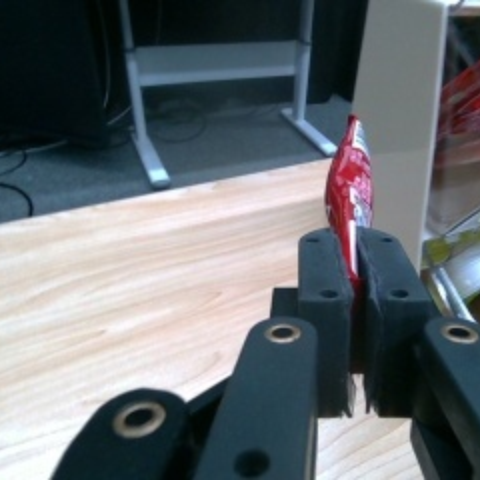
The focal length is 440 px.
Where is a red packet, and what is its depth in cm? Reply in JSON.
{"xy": [351, 177], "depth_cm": 13.0}
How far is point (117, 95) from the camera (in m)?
1.86
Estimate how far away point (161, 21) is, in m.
1.80
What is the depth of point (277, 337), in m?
0.07
